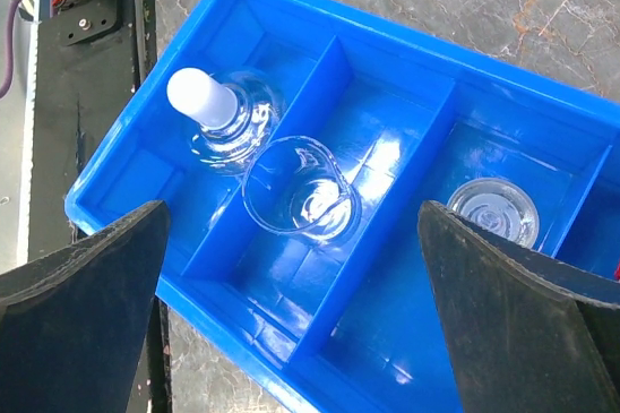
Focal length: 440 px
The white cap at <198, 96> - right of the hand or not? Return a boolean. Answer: false
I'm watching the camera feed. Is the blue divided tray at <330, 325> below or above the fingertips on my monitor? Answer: below
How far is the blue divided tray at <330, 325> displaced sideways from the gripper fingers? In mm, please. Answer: right: 23 millimeters
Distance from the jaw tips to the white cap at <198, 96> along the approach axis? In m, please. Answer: 0.109 meters
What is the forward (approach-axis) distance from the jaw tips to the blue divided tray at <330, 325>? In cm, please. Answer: 1.6 centimeters
